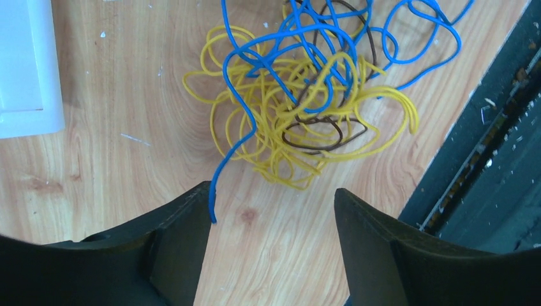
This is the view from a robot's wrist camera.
Estimate depth: the spot at pixel <276, 72>.
(A) 0.17 m
(B) 0.73 m
(C) 0.36 m
(A) 0.17 m
Estimate depth: the spot at pixel <298, 184>.
(A) 0.21 m
(B) 0.08 m
(C) 0.13 m
(A) 0.21 m
Estimate depth: the spot at pixel <453, 146>.
(A) 0.13 m
(B) 0.21 m
(B) 0.21 m
Estimate depth: the spot at pixel <217, 85>.
(A) 0.18 m
(B) 0.02 m
(C) 0.04 m
(D) 0.08 m
(A) 0.18 m
